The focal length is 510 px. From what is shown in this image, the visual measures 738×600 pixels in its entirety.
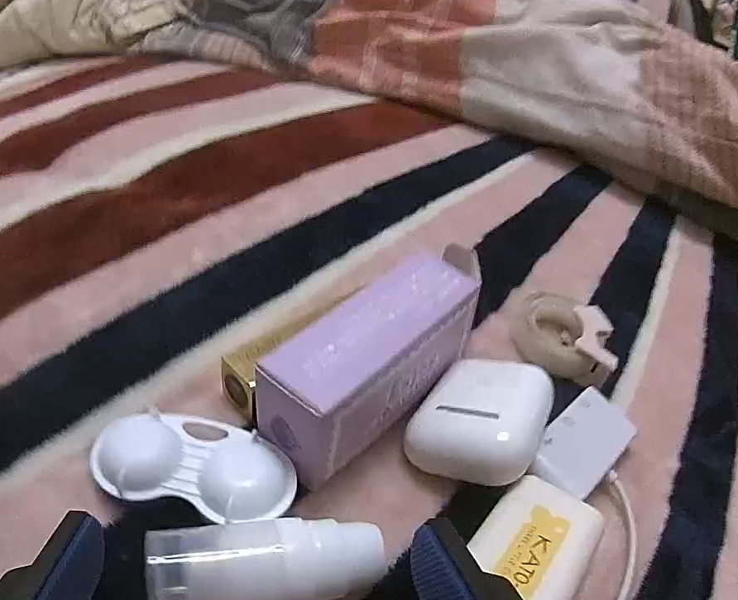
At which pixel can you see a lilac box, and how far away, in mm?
(361, 372), 137 mm

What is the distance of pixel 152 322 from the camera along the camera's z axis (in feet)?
0.606

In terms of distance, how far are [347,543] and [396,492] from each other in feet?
0.120

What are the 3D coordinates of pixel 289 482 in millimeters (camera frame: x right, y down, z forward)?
(-21, 51, 136)

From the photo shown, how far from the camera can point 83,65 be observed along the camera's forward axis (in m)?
0.481

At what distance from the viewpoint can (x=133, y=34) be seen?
0.505m

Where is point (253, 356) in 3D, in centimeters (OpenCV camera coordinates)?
(-3.8, 1.8, 16.5)

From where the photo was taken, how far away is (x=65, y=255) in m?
0.208

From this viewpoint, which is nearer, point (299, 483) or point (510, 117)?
point (299, 483)

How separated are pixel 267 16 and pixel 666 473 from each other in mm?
535

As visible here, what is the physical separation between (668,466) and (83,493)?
21.6 centimetres

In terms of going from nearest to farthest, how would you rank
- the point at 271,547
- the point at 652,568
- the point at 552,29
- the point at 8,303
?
the point at 271,547 < the point at 652,568 < the point at 8,303 < the point at 552,29

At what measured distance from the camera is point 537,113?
1.323 feet

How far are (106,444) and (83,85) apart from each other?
43.8cm

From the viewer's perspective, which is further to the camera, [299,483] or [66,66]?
[66,66]

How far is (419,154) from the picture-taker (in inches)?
14.10

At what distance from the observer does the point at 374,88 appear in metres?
0.455

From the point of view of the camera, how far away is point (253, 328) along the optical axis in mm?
193
